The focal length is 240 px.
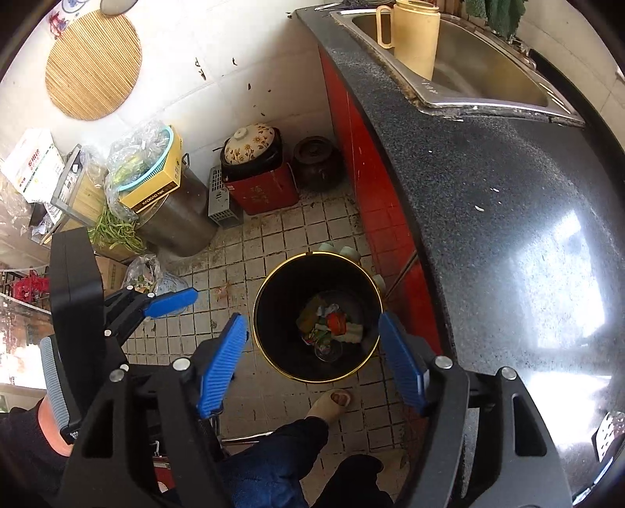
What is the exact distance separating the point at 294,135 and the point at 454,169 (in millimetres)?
985

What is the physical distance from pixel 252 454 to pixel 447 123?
2.039 feet

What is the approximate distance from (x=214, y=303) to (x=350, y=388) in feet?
2.287

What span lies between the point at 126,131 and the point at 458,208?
1192mm

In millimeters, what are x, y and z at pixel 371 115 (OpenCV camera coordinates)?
(59, -146, 212)

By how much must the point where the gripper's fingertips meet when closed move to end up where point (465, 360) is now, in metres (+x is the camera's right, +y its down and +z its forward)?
(0.103, 0.036, 0.001)

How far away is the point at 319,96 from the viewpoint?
2.713 ft

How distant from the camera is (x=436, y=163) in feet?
0.591

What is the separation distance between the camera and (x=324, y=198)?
109.0cm

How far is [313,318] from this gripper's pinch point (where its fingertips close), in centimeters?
51.8

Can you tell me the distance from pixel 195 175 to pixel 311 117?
60.3 cm

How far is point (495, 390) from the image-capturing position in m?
0.060

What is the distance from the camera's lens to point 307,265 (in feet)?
1.637

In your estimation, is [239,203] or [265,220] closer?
[239,203]

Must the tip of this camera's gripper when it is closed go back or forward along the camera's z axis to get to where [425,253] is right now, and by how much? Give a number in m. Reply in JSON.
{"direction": "forward", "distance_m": 0.034}

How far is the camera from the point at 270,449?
385 millimetres

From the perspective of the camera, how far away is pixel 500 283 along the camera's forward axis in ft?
0.457

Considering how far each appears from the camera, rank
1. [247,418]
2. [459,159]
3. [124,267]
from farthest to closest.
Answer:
[124,267] > [247,418] > [459,159]

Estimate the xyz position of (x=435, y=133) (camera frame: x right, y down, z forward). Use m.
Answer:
(0.119, -0.121, 0.191)

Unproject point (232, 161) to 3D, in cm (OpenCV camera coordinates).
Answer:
(-31.7, -36.4, 84.1)

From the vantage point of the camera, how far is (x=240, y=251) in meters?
1.076

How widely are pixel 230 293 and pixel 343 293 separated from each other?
60.1 cm

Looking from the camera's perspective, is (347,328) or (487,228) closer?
(487,228)

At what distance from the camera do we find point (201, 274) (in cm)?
107.8

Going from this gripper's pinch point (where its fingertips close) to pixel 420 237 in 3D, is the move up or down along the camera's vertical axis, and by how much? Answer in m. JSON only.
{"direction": "up", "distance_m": 0.050}

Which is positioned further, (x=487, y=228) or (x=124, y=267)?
(x=124, y=267)

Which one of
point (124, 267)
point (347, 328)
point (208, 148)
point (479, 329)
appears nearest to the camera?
point (479, 329)
